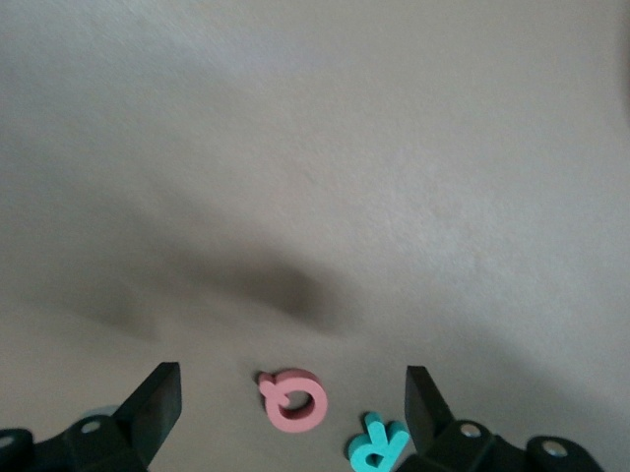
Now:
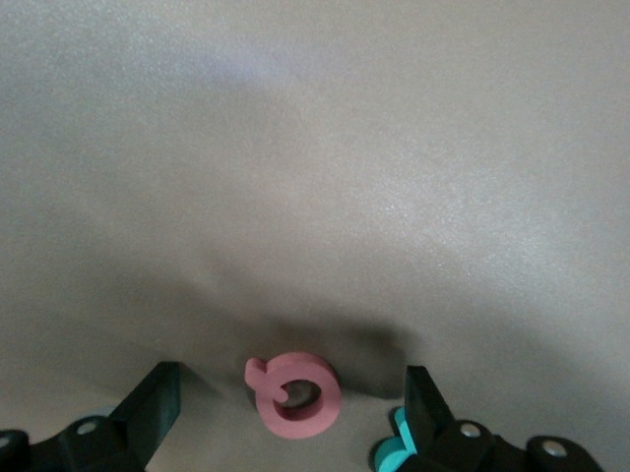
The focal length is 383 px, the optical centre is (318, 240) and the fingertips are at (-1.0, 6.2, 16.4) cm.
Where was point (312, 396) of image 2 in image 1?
[306, 402]
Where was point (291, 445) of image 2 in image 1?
[288, 438]
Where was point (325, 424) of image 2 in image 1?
[314, 422]
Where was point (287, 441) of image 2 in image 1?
[286, 434]
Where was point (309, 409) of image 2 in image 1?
[303, 411]
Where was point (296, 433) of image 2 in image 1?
[293, 428]
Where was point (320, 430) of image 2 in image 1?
[310, 427]
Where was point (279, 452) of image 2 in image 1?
[278, 442]
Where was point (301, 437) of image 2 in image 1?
[296, 431]
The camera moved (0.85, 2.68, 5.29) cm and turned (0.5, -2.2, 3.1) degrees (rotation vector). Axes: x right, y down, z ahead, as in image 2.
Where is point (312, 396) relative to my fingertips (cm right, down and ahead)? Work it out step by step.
Same point in image 1: (306, 402)
Lens distortion: small
Corrected for the turn = (306, 402) rotated by (-0.5, 2.2, -3.1) degrees = (330, 406)
Shift in x = 330 - 312 = 18 px
Pixels from centre = 330 - 318 = 12 px
Depth = (focal length * move right - pixels from centre * move ahead) / shift = (383 * 0.85 - 12 * 5.29) / 18 = (325.55 - 63.48) / 18 = 262.07 / 18 = 14.6 cm
Right of the camera = (x - centre x) * depth / focal length = (312 - 318) * 14.6 / 383 = -0.2 cm
Down from the camera = (y - centre y) * depth / focal length = (396 - 240) * 14.6 / 383 = 5.9 cm
From the fingertips = (right, down, depth) - fingertips = (-0.2, 5.9, 14.6) - (-1.0, 6.2, 16.4) = (0.8, -0.3, -1.8) cm
Between the fingers? yes
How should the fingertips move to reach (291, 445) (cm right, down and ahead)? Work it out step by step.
Same point in image 1: (288, 438)
Lens distortion: small
Corrected for the turn = (288, 438) rotated by (-0.5, 2.2, -3.1) degrees = (314, 443)
Shift in x = 314 - 291 = 23 px
Pixels from centre = 314 - 318 = -4 px
Depth = (focal length * move right - pixels from centre * move ahead) / shift = (383 * 0.85 - (-4) * 5.29) / 23 = (325.55 - (-21.16)) / 23 = 346.71 / 23 = 15.1 cm
Right of the camera = (x - centre x) * depth / focal length = (291 - 318) * 15.1 / 383 = -1.1 cm
Down from the camera = (y - centre y) * depth / focal length = (445 - 240) * 15.1 / 383 = 8.1 cm
From the fingertips = (right, down, depth) - fingertips = (-1.1, 8.1, 15.1) - (-1.0, 6.2, 16.4) = (-0.1, 1.9, -1.3) cm
Between the fingers? no
